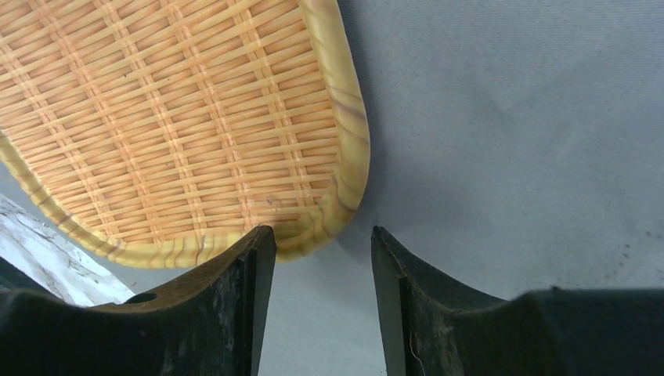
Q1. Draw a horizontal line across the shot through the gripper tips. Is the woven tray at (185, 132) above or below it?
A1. above

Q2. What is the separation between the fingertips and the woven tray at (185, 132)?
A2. 76 mm

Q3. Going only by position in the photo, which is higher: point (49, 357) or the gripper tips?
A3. the gripper tips

